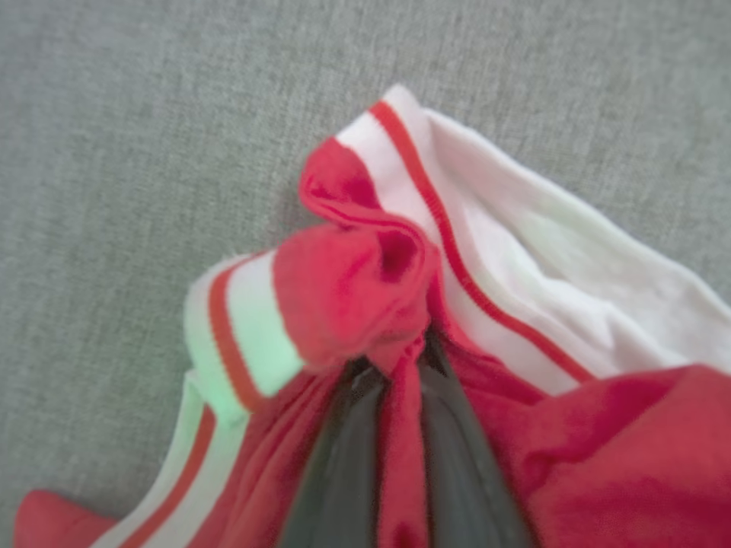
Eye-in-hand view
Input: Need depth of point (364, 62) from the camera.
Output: 10.0 centimetres.
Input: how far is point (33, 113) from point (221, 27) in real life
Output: 6.3 centimetres.
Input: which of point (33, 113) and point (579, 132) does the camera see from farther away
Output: Point (33, 113).
